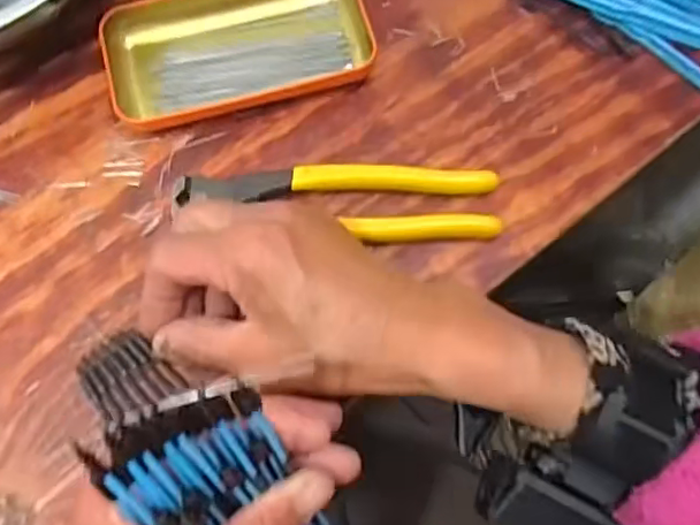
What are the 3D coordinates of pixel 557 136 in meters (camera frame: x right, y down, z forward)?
(0.115, -0.070, 0.370)

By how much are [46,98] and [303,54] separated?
0.486 ft

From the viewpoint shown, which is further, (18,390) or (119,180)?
(119,180)

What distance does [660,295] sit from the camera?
1.897 ft

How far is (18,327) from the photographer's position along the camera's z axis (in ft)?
1.088

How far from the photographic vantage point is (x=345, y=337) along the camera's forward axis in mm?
263

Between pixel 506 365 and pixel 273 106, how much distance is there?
205 millimetres

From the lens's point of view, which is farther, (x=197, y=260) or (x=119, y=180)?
(x=119, y=180)

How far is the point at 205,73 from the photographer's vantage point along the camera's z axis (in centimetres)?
38.0

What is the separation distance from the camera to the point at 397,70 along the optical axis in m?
0.384

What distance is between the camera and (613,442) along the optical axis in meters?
0.256

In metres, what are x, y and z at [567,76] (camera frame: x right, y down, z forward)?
(0.124, -0.106, 0.382)

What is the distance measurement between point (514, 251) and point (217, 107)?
7.03 inches

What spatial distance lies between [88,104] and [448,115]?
203mm

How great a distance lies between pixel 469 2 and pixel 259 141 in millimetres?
151

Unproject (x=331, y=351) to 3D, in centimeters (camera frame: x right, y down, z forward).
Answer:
(-0.7, 3.5, 26.3)

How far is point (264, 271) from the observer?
0.270 meters

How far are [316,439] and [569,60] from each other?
26.9cm

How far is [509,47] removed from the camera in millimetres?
390

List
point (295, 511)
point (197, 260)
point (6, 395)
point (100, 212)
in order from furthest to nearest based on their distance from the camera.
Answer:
point (100, 212) > point (6, 395) > point (197, 260) > point (295, 511)

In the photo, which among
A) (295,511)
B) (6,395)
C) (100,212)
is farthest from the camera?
(100,212)

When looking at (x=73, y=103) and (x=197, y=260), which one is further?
(x=73, y=103)

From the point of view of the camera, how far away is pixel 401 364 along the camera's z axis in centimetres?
26.3
